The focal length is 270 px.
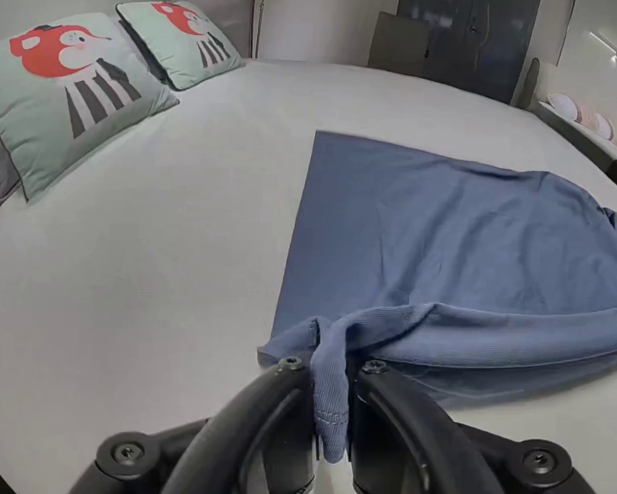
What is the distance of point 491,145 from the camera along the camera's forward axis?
1.634 feet

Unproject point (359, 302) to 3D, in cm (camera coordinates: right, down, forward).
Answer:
(4.1, 4.6, 21.7)

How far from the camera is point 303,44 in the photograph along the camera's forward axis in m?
2.119

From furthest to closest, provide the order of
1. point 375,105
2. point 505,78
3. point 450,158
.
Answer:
point 505,78
point 375,105
point 450,158

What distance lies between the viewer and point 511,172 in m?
0.378

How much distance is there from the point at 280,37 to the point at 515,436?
9.555 ft

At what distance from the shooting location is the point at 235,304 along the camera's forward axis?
0.701ft

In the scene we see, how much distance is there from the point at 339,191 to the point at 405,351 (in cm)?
22.3

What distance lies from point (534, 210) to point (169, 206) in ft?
1.645

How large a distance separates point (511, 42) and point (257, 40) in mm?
2566

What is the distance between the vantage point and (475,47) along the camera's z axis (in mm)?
1861

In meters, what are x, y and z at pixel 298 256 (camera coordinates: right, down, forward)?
(-0.010, 0.009, 0.249)

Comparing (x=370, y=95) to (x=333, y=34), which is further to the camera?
(x=333, y=34)

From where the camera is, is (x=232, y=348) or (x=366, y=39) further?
(x=366, y=39)

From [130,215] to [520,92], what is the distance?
11.345 feet

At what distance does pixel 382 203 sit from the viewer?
0.306 meters

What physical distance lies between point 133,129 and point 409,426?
2.041ft

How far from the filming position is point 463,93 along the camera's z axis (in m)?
0.943

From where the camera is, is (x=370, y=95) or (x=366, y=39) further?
(x=366, y=39)

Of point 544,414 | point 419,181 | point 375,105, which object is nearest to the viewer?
point 544,414

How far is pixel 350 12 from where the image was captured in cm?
186.2

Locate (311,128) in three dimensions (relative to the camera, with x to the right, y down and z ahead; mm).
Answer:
(1, -211, 457)

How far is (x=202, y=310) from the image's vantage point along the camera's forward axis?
20.7 cm
